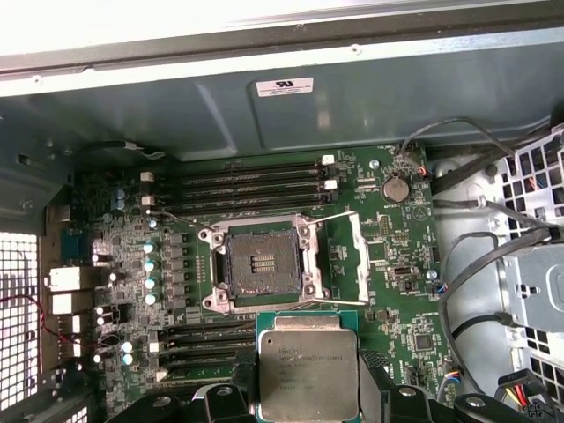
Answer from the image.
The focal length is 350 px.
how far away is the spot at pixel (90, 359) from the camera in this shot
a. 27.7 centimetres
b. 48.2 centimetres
a.
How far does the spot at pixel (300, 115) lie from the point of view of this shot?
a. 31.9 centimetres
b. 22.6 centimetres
b.
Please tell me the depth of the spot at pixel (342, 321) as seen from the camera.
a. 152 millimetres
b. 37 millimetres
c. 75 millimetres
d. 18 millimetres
a.
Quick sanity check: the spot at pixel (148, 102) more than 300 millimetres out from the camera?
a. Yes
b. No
b.
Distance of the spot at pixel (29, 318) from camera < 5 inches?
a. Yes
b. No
b.
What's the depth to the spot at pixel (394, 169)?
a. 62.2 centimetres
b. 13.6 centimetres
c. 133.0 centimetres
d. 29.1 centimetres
d.
